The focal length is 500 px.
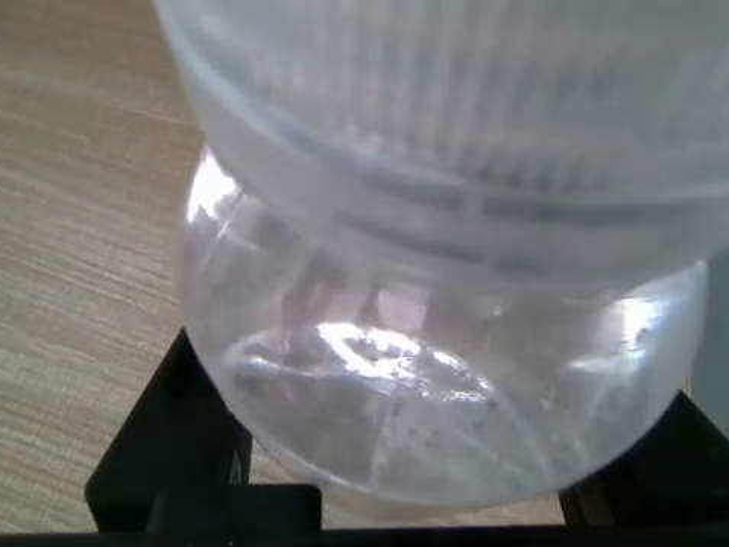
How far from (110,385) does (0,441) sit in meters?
0.045

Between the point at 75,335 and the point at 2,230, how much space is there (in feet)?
0.218

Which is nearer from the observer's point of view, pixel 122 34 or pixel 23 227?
pixel 23 227

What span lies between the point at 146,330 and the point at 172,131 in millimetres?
107

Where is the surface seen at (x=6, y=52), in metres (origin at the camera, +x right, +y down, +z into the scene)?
(-0.197, -0.122, 0.260)

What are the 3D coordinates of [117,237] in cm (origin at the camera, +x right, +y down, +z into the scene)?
(-11.5, -1.7, 22.5)

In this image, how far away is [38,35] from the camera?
0.877 feet

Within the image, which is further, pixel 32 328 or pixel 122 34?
pixel 122 34

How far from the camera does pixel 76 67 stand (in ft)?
0.858

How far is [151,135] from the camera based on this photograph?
0.815ft

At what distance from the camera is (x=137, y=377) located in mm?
201

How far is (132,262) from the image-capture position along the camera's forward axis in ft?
0.724

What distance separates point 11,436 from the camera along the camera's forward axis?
0.617 ft

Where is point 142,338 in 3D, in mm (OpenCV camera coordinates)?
(-95, 28, 208)

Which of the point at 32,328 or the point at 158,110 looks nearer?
the point at 32,328

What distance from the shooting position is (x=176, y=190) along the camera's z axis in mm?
237

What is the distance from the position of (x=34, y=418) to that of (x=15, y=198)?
0.351ft

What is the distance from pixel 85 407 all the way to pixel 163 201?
9.9 cm

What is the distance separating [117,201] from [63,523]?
139mm

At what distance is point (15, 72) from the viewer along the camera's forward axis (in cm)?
25.6

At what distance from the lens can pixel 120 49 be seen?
0.270 meters
